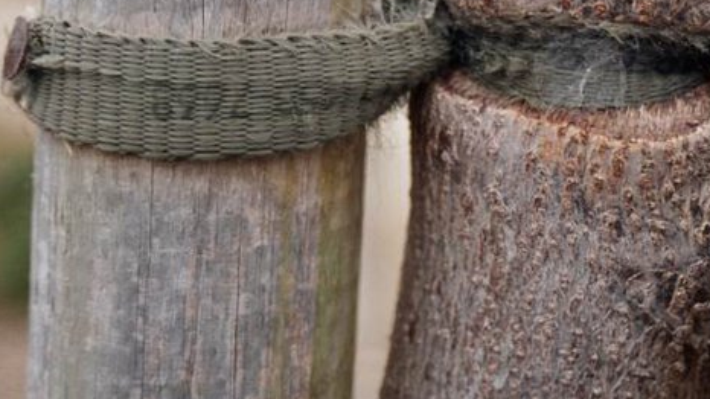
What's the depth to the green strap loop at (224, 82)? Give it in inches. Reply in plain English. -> It's 16.5 in away.
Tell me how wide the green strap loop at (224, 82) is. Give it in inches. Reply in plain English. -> I'd estimate 1.0 in.
